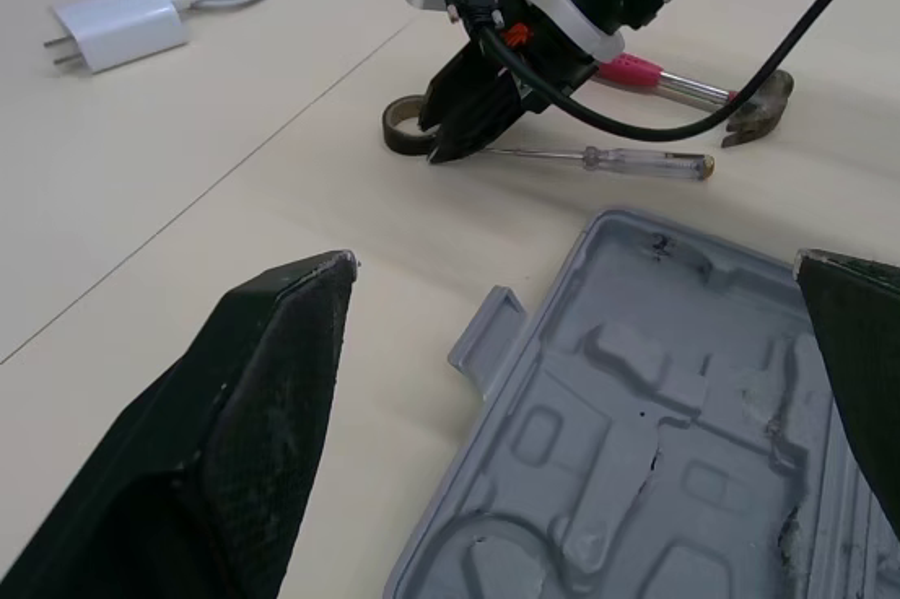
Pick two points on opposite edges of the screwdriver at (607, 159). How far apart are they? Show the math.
Actual size: about 12.6 cm
Edge pixels: (485, 148), (712, 169)
Apparent size = sqrt((712 - 485)^2 + (169 - 148)^2) = 228 px
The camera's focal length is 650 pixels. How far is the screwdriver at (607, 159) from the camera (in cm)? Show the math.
Depth = focal length * actual size / apparent size = 650 * 12.6 / 228 = 35.9 cm
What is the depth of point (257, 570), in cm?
6.6
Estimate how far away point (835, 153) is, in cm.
37.4
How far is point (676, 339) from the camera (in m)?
0.275
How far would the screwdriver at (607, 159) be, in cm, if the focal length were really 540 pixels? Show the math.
Depth = focal length * actual size / apparent size = 540 * 12.6 / 228 = 29.8 cm
